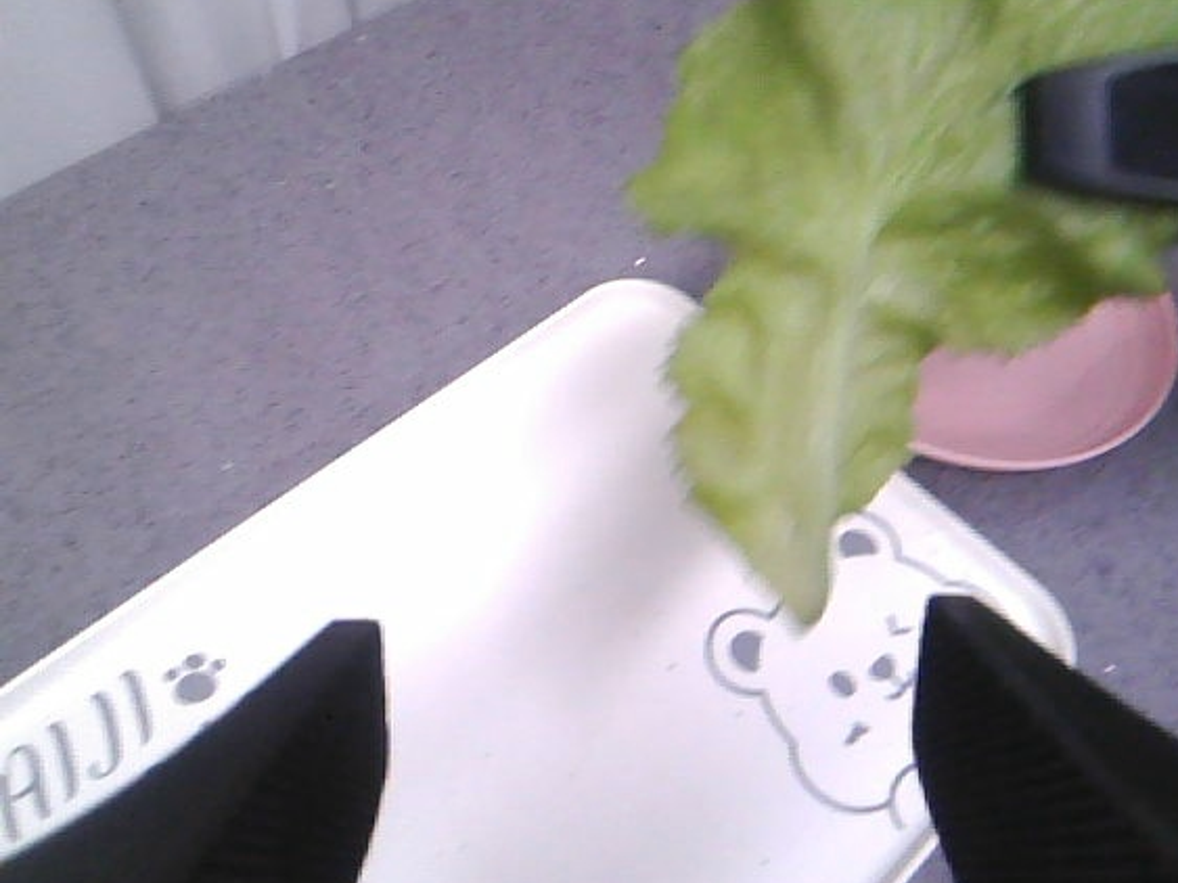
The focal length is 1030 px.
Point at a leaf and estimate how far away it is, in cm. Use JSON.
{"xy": [840, 145], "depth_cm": 21.1}
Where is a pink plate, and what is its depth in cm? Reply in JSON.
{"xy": [1049, 406], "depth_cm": 48.9}
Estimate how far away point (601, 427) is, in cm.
46.4
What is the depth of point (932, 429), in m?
0.467
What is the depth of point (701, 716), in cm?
39.9
